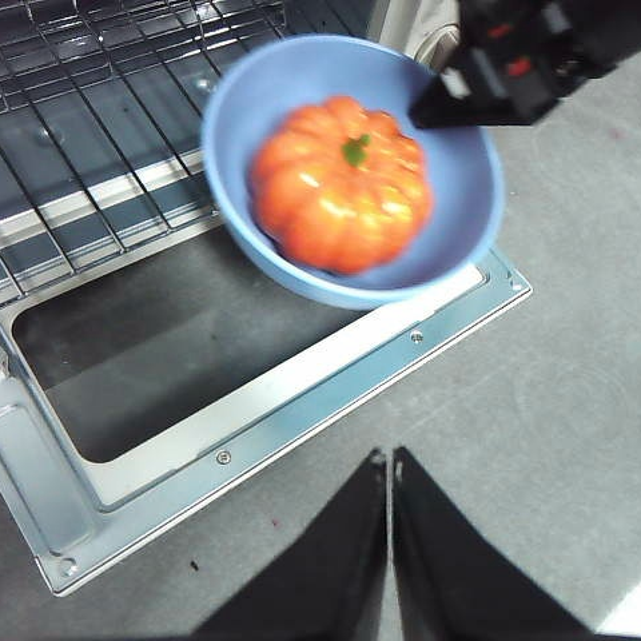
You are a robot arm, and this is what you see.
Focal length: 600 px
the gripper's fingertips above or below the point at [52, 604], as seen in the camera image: Above.
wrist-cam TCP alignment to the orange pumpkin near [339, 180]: 2.5 cm to the left / 3.3 cm up.
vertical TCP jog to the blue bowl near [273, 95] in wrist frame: 7.0 cm up.
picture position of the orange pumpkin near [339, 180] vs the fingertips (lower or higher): Higher.
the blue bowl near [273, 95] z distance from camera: 30.8 cm.
